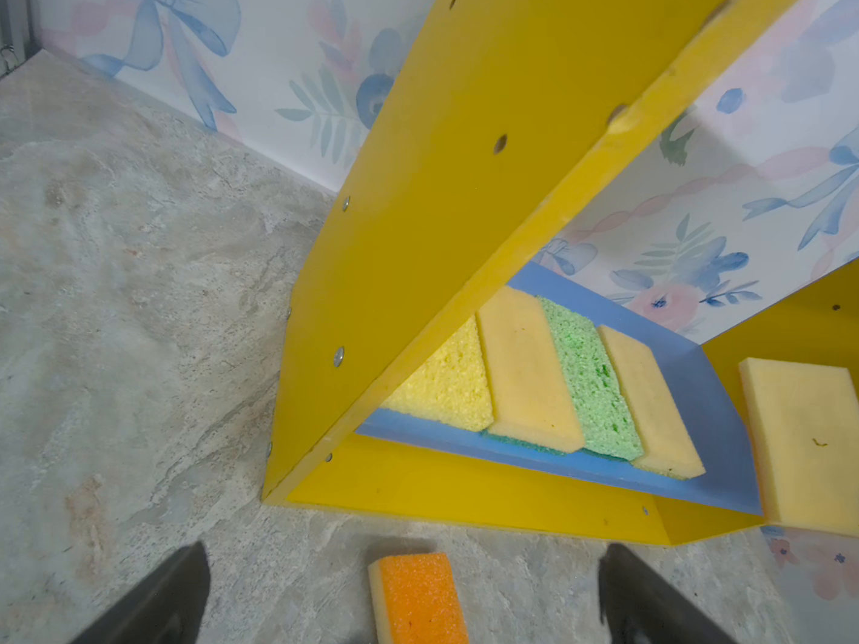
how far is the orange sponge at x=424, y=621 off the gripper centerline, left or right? right by 0.7 in
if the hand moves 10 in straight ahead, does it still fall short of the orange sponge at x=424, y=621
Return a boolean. false
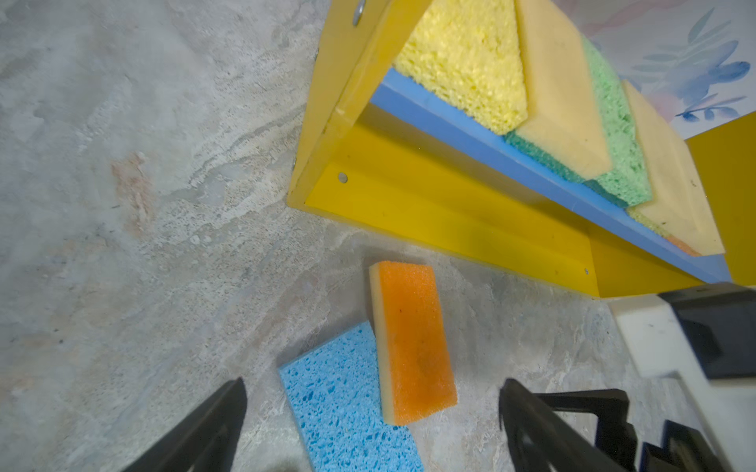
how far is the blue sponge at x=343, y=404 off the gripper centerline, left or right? left by 0.7 in
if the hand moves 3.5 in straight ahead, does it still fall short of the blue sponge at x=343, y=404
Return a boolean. false
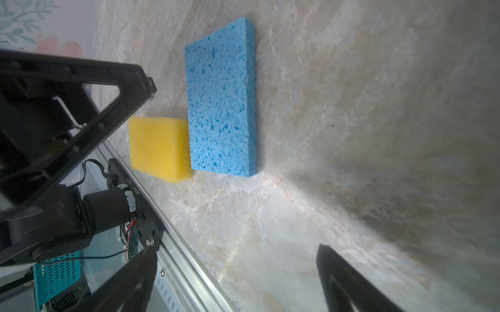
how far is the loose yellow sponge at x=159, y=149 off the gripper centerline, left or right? left by 3.5 in
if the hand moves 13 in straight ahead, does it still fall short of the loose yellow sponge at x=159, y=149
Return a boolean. false
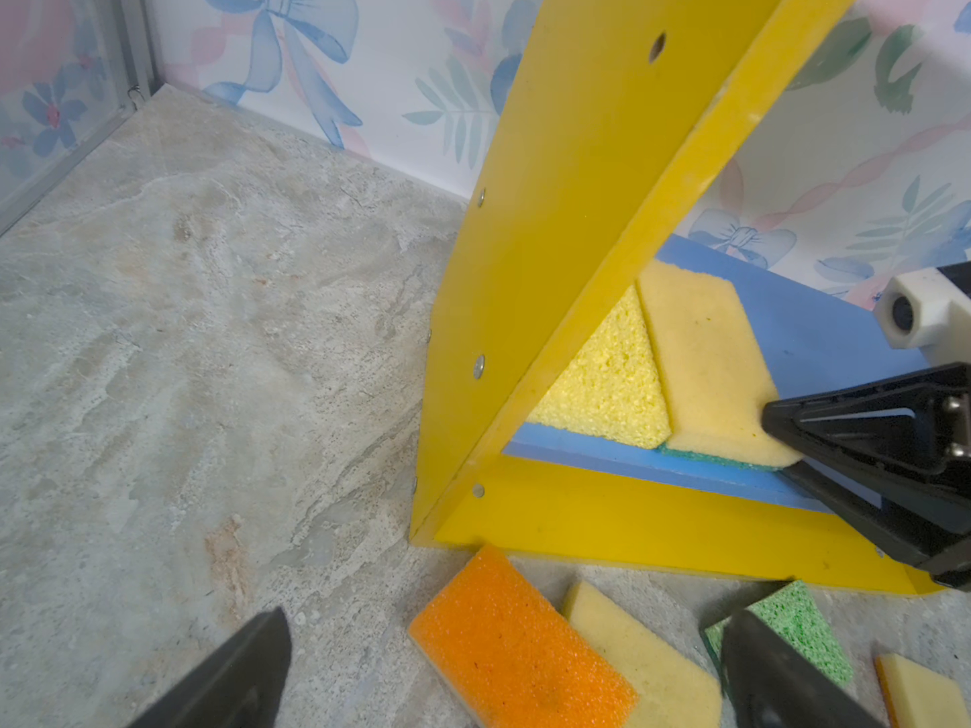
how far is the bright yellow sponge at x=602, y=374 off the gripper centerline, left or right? right by 1.9 in
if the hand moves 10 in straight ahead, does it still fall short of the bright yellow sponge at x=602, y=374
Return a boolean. false
